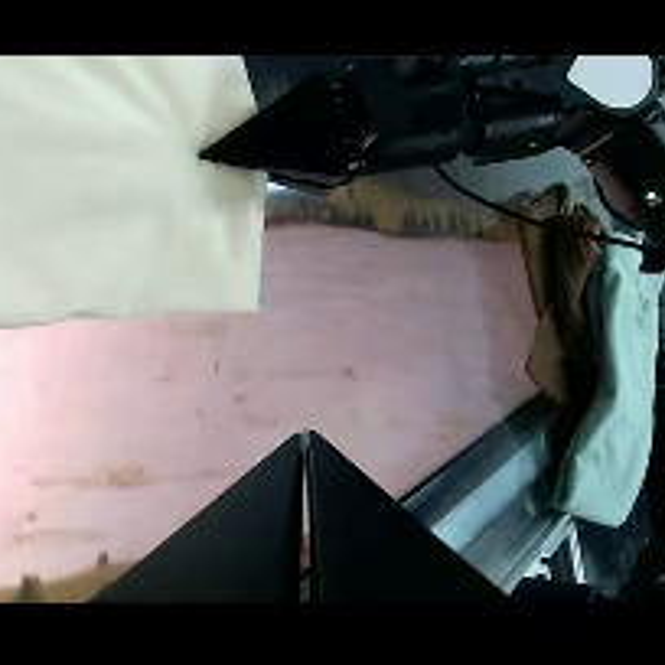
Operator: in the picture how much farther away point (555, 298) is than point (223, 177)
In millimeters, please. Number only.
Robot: 400
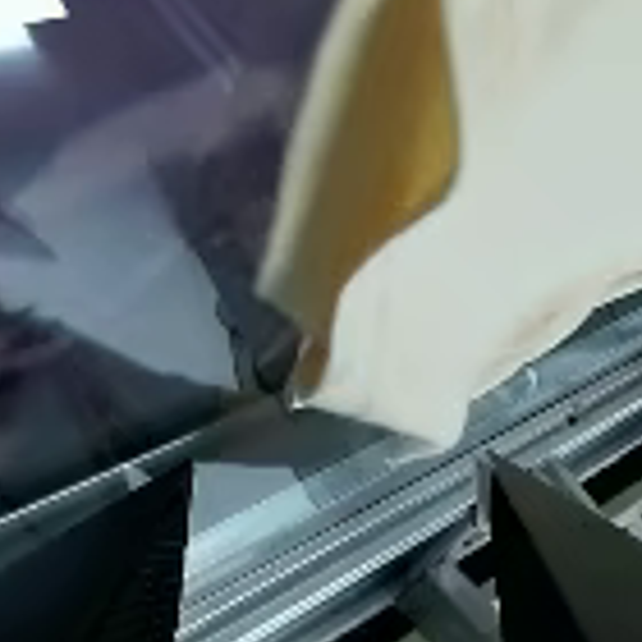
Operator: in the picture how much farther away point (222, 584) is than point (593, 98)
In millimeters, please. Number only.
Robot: 134
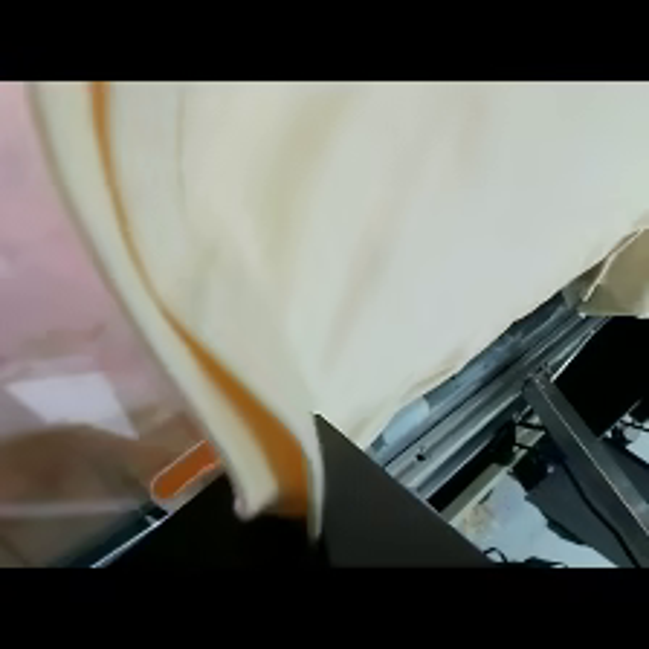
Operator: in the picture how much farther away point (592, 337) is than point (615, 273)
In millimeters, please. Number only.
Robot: 162
